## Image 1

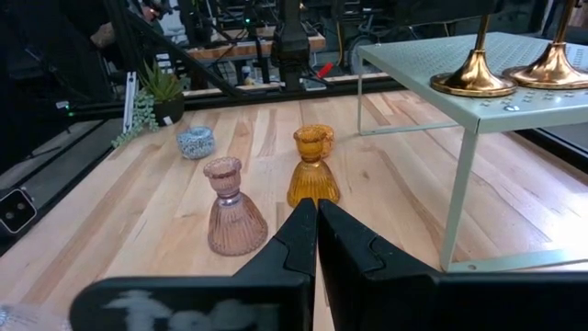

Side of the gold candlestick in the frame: right.
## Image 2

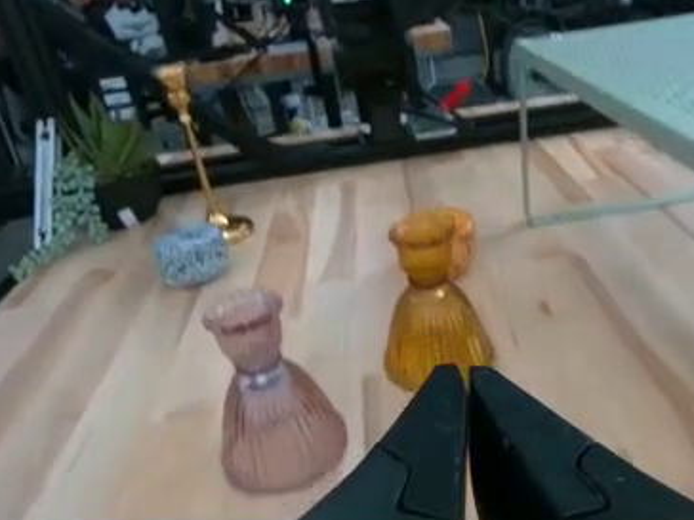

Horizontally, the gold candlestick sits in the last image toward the left.
